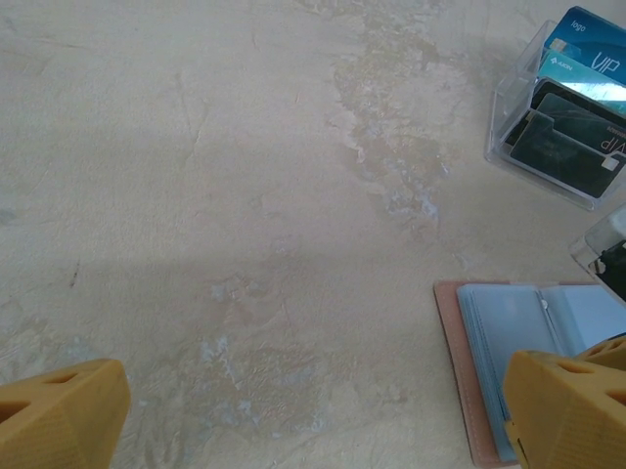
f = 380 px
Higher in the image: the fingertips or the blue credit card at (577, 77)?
The blue credit card at (577, 77)
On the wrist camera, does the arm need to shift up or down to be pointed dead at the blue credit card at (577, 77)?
Up
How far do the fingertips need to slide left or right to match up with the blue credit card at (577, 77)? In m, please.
0.213 metres right
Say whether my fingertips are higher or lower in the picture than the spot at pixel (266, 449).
Higher
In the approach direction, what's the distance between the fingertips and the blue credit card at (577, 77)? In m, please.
0.259 metres
